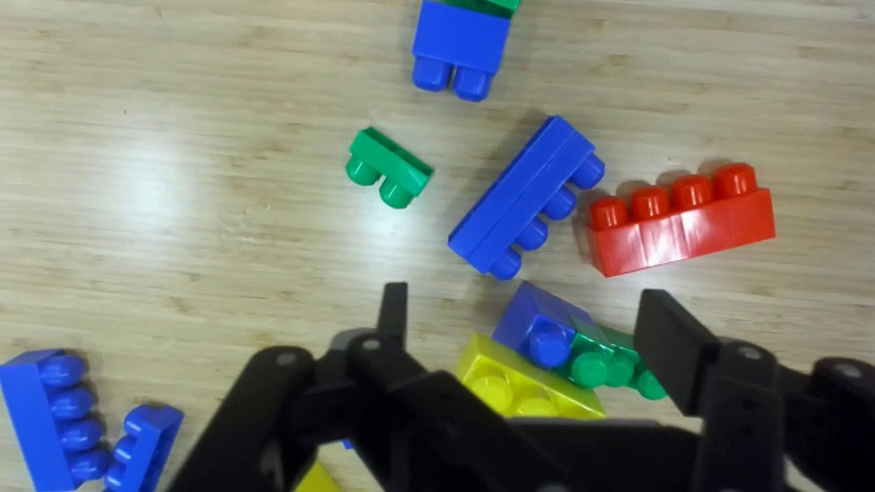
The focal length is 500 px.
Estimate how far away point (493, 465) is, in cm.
7.4
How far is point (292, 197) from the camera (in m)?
0.42
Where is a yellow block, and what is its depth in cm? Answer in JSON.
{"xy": [523, 391], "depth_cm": 31.5}
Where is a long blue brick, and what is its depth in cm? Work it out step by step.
Location: (153, 422)
Endpoints: (119, 441), (166, 459)
Apparent size = sqrt((166 - 119)^2 + (459 - 441)^2) = 50 px
True size ≈ 4.3 cm
Distance = focal length * true size / apparent size = 500 * 4.3 / 50 = 43.0 cm
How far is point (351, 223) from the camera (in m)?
0.42
